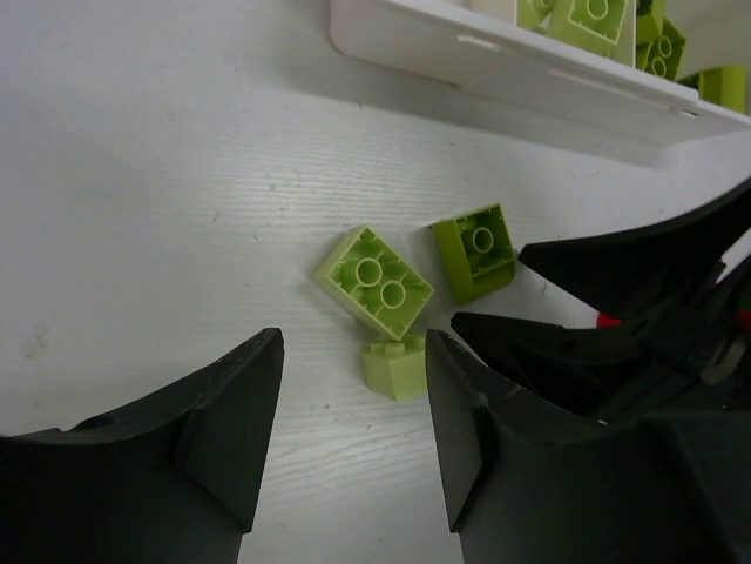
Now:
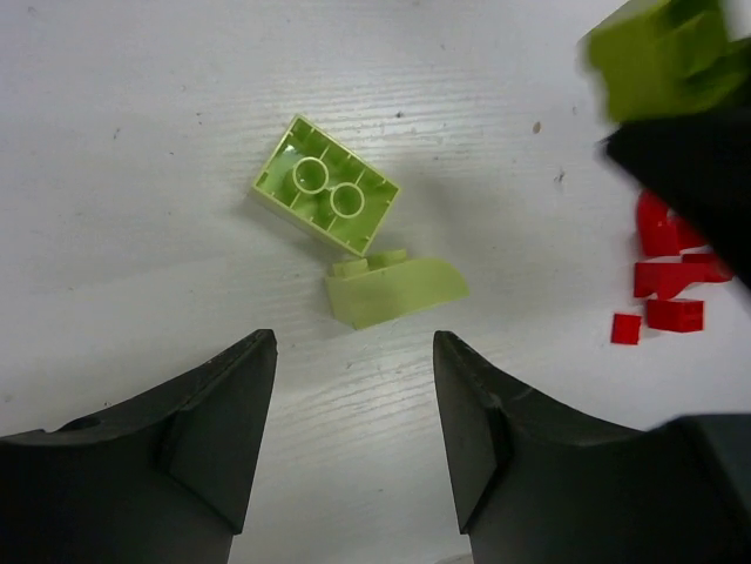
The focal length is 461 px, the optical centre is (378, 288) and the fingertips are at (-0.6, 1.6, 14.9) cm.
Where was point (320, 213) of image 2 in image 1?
[370, 301]
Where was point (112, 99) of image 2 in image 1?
[216, 189]
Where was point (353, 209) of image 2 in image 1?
[396, 302]
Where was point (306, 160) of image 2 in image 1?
[367, 260]
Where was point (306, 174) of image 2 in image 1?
[364, 270]
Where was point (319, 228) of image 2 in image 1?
[369, 313]
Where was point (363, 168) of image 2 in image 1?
[406, 270]
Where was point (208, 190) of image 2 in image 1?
[279, 270]
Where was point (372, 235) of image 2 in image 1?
[408, 324]
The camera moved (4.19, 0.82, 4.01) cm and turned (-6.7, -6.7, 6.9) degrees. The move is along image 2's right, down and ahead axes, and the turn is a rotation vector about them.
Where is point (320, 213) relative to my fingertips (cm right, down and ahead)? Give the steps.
In image 1: (370, 301)
Lens distortion: small
Corrected for the turn = (370, 301) rotated by (6.7, 6.7, -6.9) degrees = (422, 245)
Disparity in x = 422 - 320 = 102 px
Pixels from centre = 422 - 378 = 44 px
Depth = (focal length · move right - pixels from centre · move ahead) / disparity = (461 · 4.19 - 44 · 4.01) / 102 = (1931.59 - 176.44) / 102 = 1755.15 / 102 = 17.2 cm
Right of the camera = (x - centre x) · depth / focal length = (320 - 378) · 17.2 / 461 = -2.2 cm
Down from the camera = (y - centre y) · depth / focal length = (213 - 288) · 17.2 / 461 = -2.8 cm
Offset = (right, down, depth) - fingertips = (-2.2, -2.8, 17.2) - (-0.6, 1.6, 14.9) = (-1.6, -4.4, 2.3) cm
Between the fingers? no
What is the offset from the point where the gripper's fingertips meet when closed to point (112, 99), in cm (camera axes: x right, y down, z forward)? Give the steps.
In image 1: (216, 189)
Lens distortion: small
Corrected for the turn = (216, 189) rotated by (6.7, 6.7, -6.9) degrees = (257, 153)
Disparity in x = 257 - 112 = 145 px
Pixels from centre = 257 - 378 = -121 px
Depth = (focal length · move right - pixels from centre · move ahead) / disparity = (461 · 4.19 - (-121) · 4.01) / 145 = (1931.59 - (-485.21)) / 145 = 2416.8 / 145 = 16.7 cm
Right of the camera ≈ -9.8 cm
Down from the camera ≈ -7.0 cm
Offset = (right, down, depth) - fingertips = (-9.8, -7.0, 16.7) - (-0.6, 1.6, 14.9) = (-9.2, -8.6, 1.8) cm
Between the fingers? no
